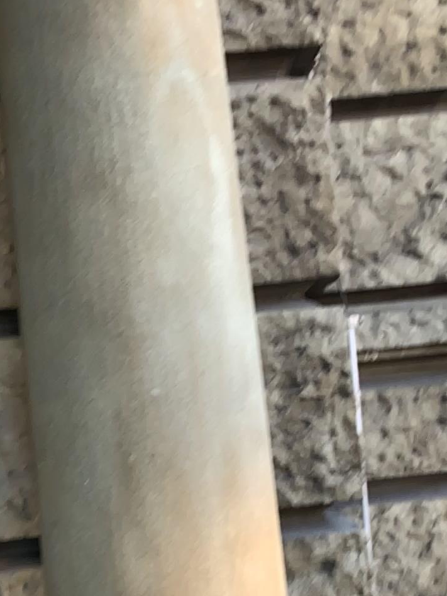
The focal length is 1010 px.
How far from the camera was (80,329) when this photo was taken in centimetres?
160

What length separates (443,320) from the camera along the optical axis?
2646mm

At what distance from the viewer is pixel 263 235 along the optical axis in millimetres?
2265

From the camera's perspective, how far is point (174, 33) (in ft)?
5.50

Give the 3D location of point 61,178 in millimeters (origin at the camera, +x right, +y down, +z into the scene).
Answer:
(-256, -186, 1626)

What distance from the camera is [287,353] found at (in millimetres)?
2191

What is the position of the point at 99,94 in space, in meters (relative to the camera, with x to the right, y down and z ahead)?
(-0.19, -0.32, 1.62)

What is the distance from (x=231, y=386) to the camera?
1640mm

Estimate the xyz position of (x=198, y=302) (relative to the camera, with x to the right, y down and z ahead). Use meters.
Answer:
(-0.04, 0.01, 1.62)

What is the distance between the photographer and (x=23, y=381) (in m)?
1.67

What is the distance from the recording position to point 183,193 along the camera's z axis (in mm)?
1634

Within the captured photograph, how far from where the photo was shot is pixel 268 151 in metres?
2.29
